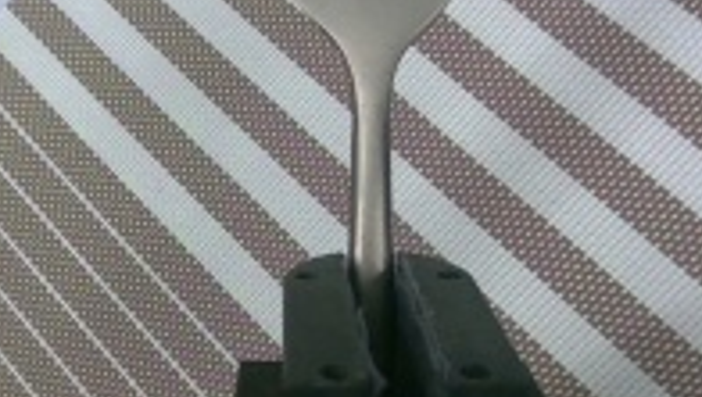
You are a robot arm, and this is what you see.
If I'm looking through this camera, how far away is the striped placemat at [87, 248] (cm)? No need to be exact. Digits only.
22
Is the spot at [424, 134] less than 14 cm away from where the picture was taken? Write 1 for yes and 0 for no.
0
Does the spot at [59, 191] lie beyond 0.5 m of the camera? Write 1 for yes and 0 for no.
0
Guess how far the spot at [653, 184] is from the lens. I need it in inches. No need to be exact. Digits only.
7
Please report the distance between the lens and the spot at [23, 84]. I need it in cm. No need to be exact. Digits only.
24
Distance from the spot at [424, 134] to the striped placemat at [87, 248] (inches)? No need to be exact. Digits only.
4
